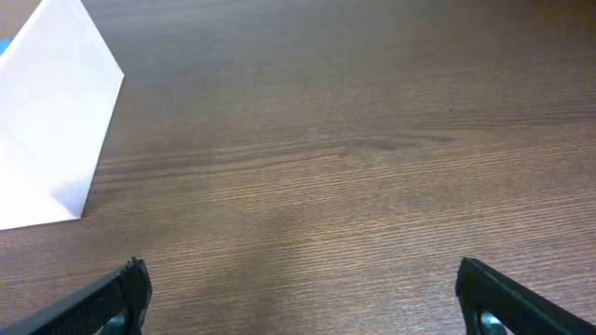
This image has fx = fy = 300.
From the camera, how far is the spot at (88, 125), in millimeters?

Approximately 257 millimeters.

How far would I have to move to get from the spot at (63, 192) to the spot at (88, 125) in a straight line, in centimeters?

My estimate is 6.8 centimeters.

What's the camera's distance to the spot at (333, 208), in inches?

Depth: 9.0 inches.

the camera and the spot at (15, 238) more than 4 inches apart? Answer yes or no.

Yes.

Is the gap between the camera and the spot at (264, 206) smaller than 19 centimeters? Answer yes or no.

No.

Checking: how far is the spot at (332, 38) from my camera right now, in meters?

That's 0.374 meters.

